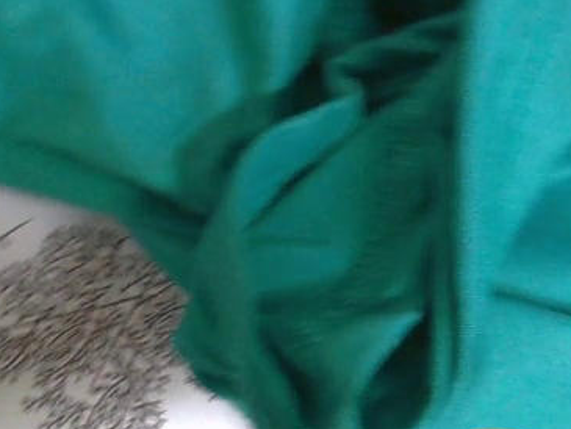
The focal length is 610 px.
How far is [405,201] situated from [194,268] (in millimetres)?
52

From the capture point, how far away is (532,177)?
137 mm

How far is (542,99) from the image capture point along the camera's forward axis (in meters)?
0.14

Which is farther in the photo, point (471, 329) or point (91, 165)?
point (91, 165)

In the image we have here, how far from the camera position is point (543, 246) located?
0.15 metres

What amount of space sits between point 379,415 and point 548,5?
0.10 m

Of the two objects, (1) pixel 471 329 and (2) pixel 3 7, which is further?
(2) pixel 3 7

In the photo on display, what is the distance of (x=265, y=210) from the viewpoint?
0.14 m

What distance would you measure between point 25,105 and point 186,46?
0.04 m

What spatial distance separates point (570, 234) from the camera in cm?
15.5

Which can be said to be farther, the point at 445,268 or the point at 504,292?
the point at 504,292

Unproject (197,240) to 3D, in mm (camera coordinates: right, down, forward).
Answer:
(-21, 6, 145)

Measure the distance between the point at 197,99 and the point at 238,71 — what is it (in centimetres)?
1.3

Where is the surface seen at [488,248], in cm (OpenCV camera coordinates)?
(4.2, 0.7, 12.6)

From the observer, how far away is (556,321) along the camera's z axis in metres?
0.15

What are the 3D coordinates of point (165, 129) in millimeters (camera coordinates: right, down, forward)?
(-29, -20, 148)

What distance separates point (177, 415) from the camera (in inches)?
6.17

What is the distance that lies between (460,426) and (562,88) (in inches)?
3.26

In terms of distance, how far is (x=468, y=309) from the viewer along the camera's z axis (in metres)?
0.12

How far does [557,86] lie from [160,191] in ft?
0.31

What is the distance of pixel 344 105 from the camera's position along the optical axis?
140 mm
